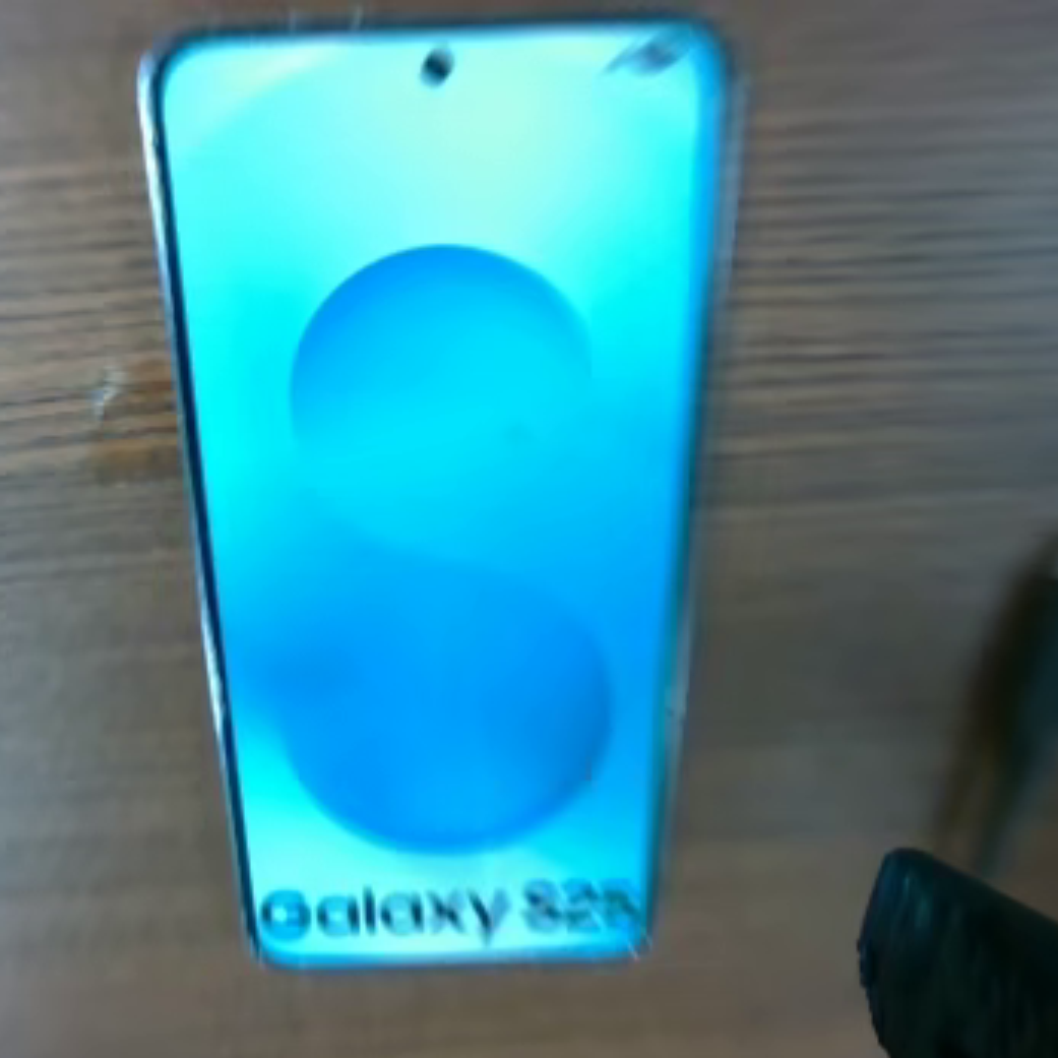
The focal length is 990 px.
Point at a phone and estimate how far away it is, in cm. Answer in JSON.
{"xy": [446, 187], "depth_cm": 12.4}
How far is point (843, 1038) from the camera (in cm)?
19.8
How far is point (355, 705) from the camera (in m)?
0.154
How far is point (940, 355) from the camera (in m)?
0.144
